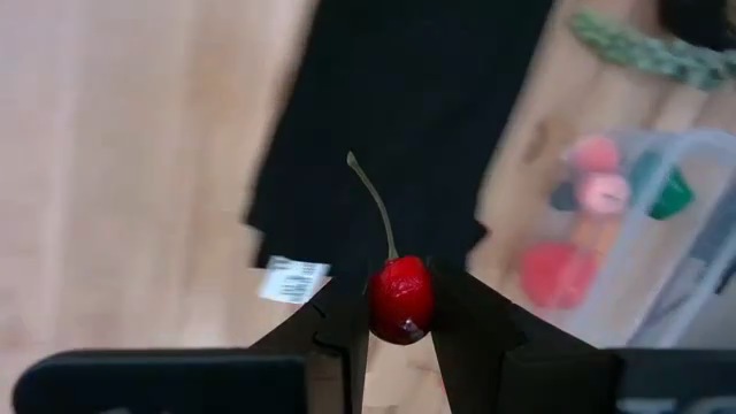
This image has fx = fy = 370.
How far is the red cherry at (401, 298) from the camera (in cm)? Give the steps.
Physical size: about 2.1 cm
Edges: (400, 258), (403, 344)
Size in the image = sqrt((403 - 400)^2 + (344 - 258)^2) = 86 px
Distance from the camera = focal length * physical size / size in the image = 370 * 2.1 / 86 = 9.0 cm
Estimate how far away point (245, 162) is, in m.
0.215
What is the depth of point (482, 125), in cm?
24.3
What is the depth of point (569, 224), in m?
0.299
